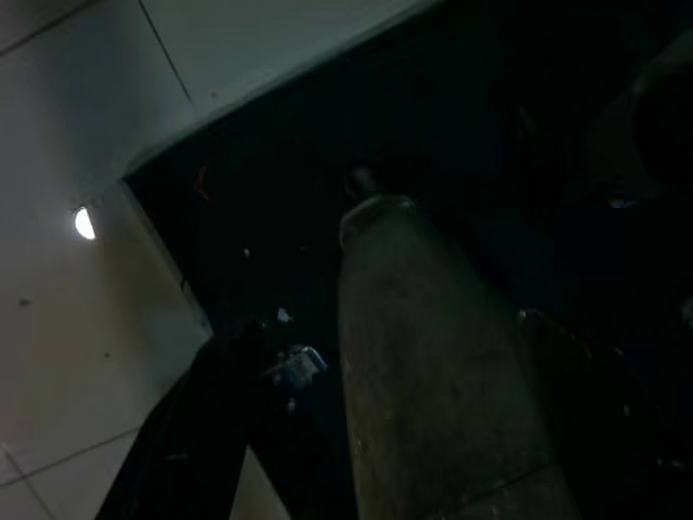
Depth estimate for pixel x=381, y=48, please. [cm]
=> 54.3 centimeters
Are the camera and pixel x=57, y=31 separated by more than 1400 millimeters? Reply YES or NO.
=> NO
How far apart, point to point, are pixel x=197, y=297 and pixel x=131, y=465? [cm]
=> 55.5 centimeters
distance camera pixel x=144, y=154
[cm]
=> 56.4 centimeters
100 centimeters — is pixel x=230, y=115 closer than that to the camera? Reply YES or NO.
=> YES
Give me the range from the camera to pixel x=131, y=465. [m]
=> 0.068 meters
